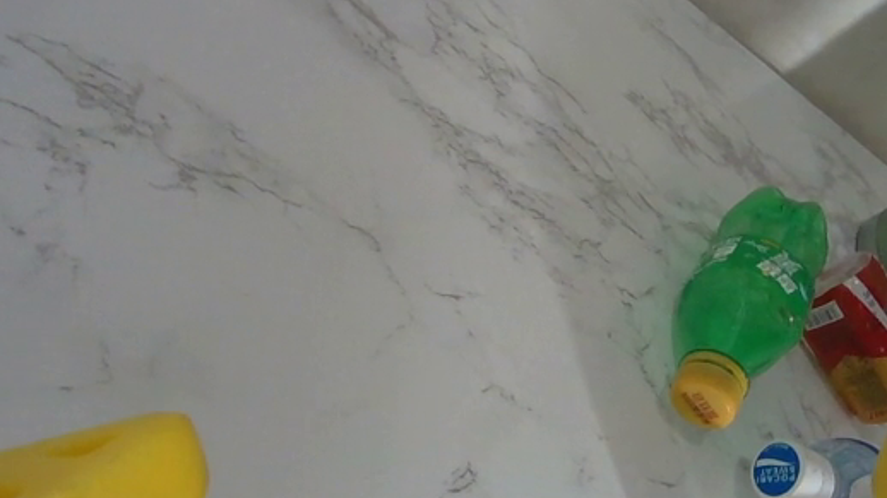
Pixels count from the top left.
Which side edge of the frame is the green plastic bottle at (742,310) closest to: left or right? right
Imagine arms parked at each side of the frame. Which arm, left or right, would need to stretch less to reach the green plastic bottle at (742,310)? right
